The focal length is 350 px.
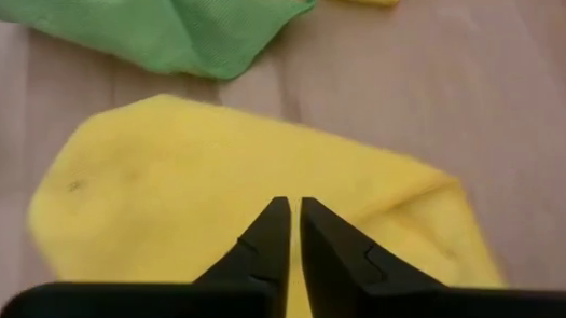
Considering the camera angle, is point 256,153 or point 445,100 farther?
point 445,100

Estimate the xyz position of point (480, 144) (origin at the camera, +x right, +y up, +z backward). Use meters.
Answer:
(0.103, 0.007, -0.188)

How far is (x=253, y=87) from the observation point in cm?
21.3

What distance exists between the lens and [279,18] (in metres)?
0.197

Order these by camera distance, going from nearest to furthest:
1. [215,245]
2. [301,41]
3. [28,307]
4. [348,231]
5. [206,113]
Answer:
[28,307], [348,231], [215,245], [206,113], [301,41]

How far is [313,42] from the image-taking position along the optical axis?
0.710 ft

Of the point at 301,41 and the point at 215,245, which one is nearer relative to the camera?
the point at 215,245

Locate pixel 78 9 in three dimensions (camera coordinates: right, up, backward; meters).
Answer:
(-0.111, 0.081, -0.179)

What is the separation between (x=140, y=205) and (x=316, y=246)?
10.5cm

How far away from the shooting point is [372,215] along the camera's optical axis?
0.154 metres

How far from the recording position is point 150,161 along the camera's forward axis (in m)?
0.168

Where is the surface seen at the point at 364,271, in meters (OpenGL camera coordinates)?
(0.015, -0.020, -0.064)

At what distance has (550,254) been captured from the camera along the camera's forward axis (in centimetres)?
17.0

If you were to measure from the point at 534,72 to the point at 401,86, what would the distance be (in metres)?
0.070

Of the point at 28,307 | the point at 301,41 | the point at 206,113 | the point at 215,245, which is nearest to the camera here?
the point at 28,307

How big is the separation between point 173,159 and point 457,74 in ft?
0.531

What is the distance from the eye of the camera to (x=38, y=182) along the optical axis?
21.3 centimetres

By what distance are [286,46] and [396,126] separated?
8.3 centimetres

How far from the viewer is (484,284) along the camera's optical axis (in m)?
0.158

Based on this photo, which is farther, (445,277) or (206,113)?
(206,113)

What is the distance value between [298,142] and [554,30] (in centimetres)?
15.9

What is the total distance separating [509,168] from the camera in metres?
0.183

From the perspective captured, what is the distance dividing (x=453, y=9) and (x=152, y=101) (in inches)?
7.22
